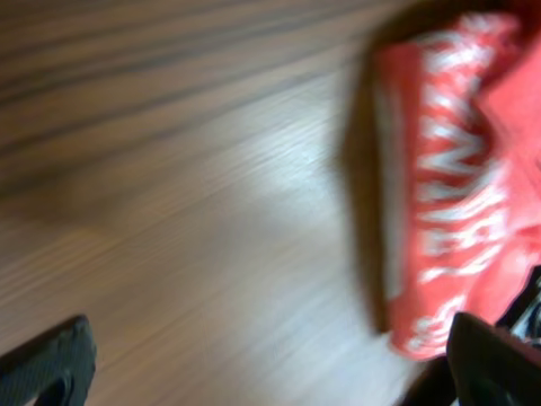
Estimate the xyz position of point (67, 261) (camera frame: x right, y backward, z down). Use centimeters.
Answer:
(-6.1, -11.0, 1.8)

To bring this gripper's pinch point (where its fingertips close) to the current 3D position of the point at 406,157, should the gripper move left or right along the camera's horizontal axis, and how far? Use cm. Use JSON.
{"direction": "right", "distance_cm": 6.3}

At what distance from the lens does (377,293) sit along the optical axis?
0.751ft

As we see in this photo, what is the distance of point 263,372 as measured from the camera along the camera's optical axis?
187 mm

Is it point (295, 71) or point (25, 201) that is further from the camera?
point (295, 71)

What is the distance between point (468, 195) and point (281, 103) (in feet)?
0.330

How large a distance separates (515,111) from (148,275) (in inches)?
7.31

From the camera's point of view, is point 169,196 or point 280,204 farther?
point 280,204

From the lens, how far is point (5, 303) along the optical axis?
10.4 cm

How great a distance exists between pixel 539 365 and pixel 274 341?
13.4 centimetres

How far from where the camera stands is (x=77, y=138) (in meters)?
0.101

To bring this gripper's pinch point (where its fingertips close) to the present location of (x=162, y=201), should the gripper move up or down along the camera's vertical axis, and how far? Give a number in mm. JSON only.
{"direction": "up", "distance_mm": 34}

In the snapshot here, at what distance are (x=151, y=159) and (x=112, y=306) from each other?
0.171ft

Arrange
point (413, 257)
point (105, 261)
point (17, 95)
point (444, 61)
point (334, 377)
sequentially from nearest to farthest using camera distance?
point (17, 95), point (105, 261), point (444, 61), point (413, 257), point (334, 377)

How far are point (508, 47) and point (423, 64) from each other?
0.060m

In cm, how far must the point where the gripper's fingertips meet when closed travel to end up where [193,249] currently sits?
5.3

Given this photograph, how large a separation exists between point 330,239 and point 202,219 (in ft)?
0.245

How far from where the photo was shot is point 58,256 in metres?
0.108

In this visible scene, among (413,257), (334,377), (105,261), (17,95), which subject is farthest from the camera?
(334,377)

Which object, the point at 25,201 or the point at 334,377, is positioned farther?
the point at 334,377

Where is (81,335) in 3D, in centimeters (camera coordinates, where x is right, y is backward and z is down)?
(-4.6, -9.0, 3.3)

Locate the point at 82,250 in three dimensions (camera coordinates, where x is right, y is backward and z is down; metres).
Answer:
(-0.057, -0.112, 0.015)

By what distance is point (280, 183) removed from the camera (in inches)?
5.91

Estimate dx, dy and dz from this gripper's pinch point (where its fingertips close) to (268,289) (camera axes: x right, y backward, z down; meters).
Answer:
(-0.001, -0.073, 0.006)

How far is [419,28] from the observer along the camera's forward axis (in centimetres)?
16.9

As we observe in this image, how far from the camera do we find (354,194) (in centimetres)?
18.2

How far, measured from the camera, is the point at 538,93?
18.7cm
